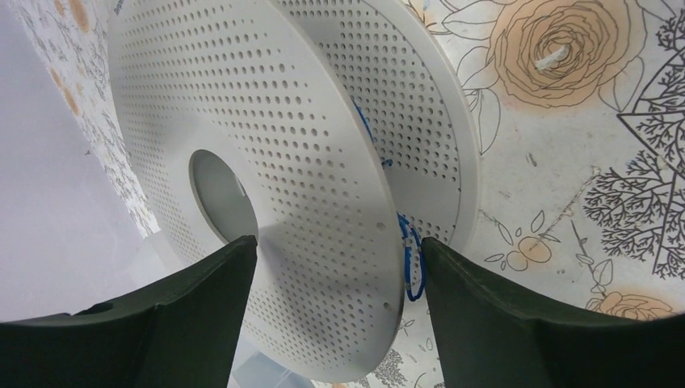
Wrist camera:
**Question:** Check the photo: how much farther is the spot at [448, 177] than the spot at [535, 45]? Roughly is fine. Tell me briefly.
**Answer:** 4 cm.

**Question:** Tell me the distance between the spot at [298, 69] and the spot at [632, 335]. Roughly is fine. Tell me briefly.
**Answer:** Close to 9 cm.

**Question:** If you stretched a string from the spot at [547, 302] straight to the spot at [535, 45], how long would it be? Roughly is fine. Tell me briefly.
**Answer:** Roughly 8 cm.

